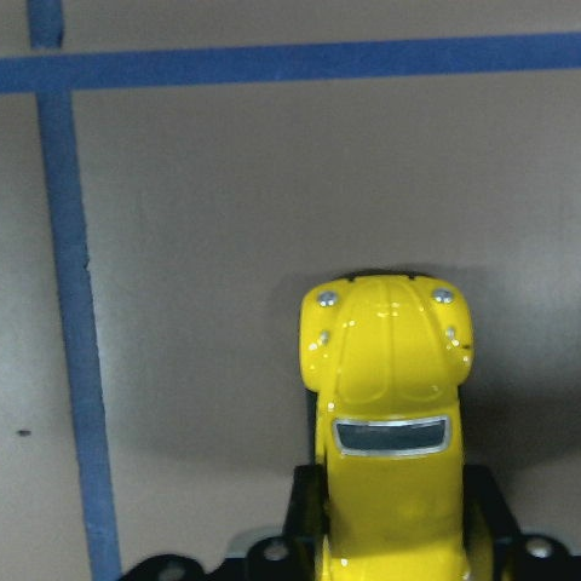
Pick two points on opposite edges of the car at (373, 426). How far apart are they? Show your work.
Physical size ≈ 3.7 cm
Edge pixels: (316, 426), (460, 426)
Size in pixels = 460 − 316 = 144 px
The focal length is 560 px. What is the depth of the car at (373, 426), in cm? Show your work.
Depth = focal length × physical size / size in pixels = 560 × 3.7 / 144 = 14.4 cm
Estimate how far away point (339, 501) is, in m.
0.139
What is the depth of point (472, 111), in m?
0.167
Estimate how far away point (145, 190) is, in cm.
16.8
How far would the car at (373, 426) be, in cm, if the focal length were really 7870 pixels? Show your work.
Depth = focal length × physical size / size in pixels = 7870 × 3.7 / 144 = 202.2 cm
